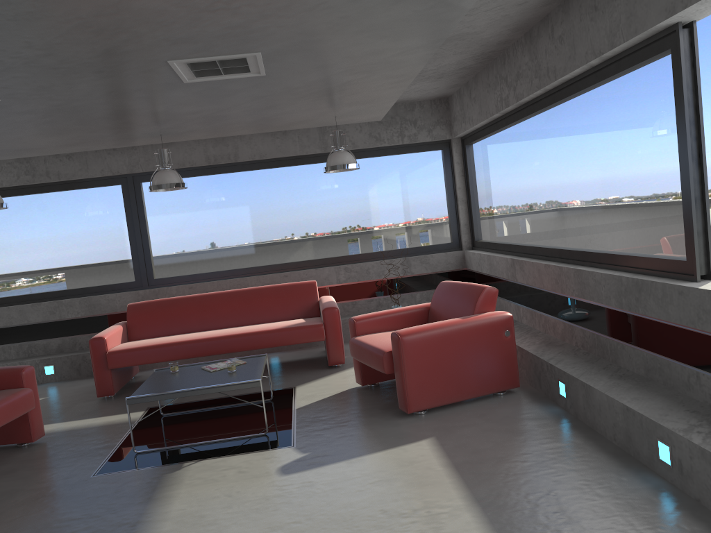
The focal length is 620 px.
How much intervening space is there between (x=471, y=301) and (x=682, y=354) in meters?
1.81

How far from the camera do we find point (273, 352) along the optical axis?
7.80 metres

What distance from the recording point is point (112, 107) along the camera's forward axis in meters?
4.77

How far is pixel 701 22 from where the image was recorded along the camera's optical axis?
1667cm

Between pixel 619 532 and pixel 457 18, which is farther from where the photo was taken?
pixel 457 18

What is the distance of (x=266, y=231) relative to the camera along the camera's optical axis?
815cm

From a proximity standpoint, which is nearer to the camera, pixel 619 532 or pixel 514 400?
pixel 619 532

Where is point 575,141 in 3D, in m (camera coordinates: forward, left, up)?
(5.07, -1.82, 1.03)

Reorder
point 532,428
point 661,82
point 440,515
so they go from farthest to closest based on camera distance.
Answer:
point 532,428
point 661,82
point 440,515

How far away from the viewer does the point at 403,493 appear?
3470 millimetres

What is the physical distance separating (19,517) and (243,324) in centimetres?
359

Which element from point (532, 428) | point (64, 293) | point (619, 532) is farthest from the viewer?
point (64, 293)

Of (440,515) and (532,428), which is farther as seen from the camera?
(532,428)

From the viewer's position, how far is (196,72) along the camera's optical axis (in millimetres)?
4183

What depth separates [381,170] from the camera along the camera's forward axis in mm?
8237

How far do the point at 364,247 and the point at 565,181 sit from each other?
11.2 ft

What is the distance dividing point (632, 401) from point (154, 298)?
19.8ft

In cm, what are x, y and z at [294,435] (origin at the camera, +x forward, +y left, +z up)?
(473, 47, -130)

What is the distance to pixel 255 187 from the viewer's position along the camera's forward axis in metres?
8.10

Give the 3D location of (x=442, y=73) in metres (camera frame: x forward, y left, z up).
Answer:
(6.60, -0.93, 2.06)

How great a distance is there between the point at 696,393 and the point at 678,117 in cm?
161

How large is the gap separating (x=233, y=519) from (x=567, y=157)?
12.7 ft

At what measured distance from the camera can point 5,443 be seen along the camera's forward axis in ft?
16.8
